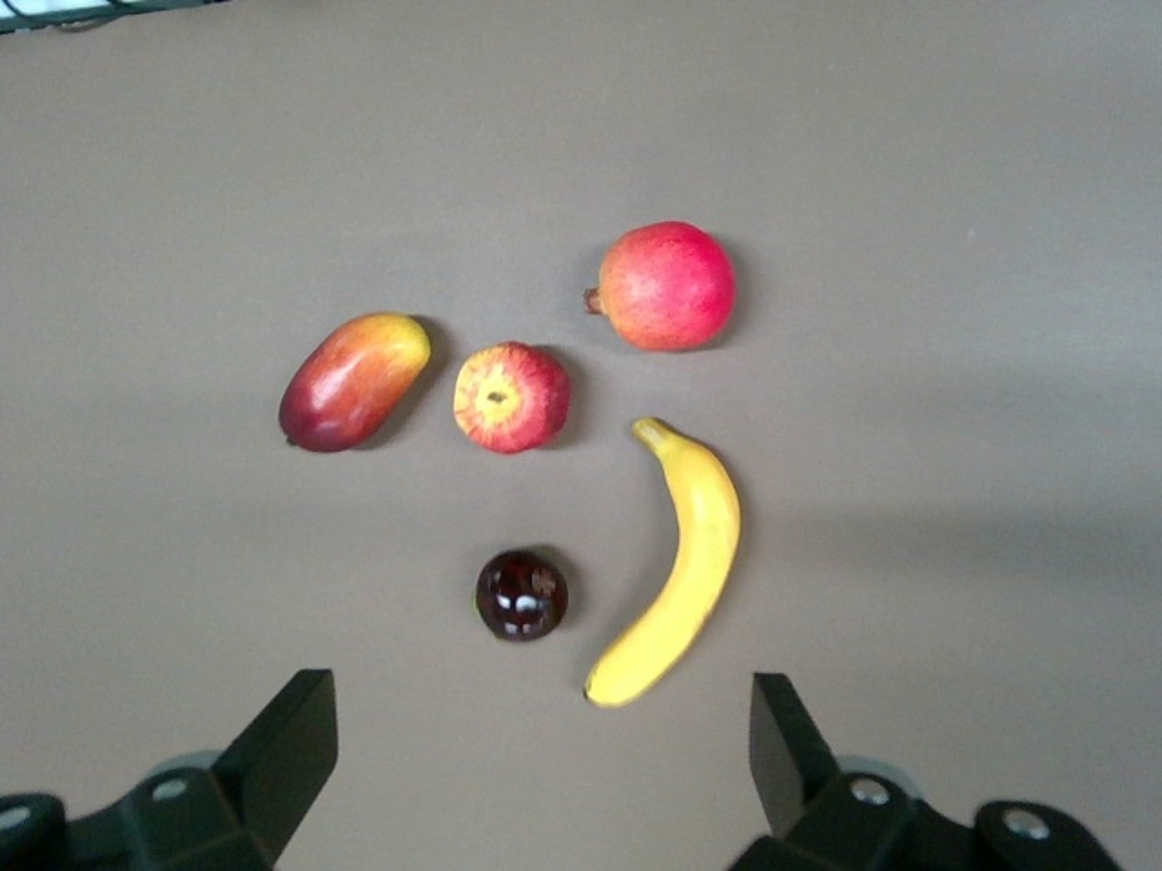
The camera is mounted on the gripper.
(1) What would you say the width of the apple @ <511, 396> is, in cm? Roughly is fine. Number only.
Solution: 7
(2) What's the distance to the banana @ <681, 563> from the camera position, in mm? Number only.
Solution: 430
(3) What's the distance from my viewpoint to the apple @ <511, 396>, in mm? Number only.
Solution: 410
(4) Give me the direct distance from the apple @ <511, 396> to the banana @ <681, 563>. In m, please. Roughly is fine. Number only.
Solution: 0.14
